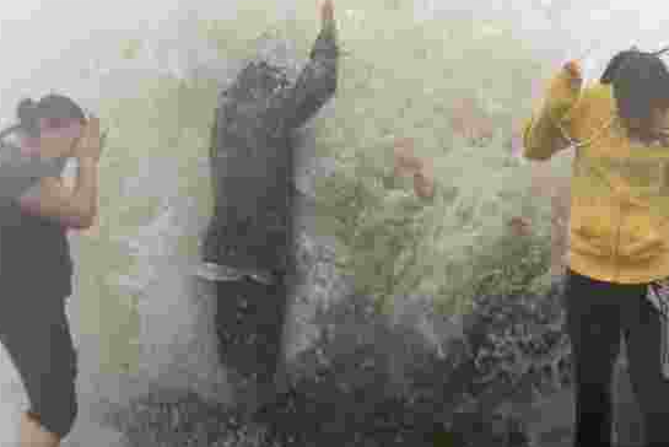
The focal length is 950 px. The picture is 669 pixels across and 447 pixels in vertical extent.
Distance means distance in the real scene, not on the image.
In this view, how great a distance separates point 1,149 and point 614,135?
2.36 m

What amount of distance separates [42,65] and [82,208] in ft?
7.31

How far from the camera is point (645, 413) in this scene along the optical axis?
3745mm

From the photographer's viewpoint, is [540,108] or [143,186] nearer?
[540,108]

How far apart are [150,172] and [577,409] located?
2.57 m

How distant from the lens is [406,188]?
16.1 ft

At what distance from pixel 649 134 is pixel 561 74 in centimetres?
40

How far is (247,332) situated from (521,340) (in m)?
1.37

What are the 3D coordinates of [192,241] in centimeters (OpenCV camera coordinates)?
(-77, 9, 511)

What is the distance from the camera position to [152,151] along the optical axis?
520cm

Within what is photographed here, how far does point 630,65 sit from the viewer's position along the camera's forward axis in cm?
354

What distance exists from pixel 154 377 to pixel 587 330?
239 cm

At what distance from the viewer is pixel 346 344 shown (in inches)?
191

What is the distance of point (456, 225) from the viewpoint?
4.82 m

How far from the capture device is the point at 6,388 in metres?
5.30

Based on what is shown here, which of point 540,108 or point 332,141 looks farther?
point 332,141

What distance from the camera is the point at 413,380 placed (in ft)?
15.9

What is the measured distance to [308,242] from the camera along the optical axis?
4.89 meters

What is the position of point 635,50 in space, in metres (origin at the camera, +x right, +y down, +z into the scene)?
(1.15, -0.66, 3.61)

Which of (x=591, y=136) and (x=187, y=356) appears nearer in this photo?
(x=591, y=136)

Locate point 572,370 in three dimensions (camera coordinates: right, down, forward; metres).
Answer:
(1.20, 0.74, 4.86)
